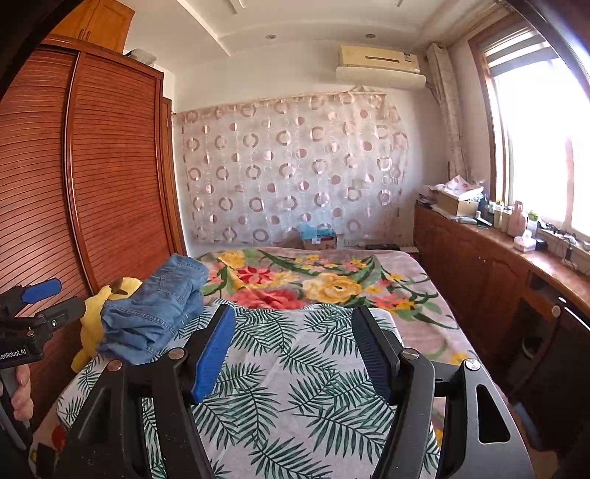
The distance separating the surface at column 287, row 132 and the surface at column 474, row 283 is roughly 1.95 meters.
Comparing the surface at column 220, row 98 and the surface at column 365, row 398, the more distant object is the surface at column 220, row 98.
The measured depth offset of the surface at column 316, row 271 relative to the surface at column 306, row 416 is 1.01 meters.
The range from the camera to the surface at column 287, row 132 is 1.93 meters.
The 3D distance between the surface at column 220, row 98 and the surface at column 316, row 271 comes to 1.95 meters.
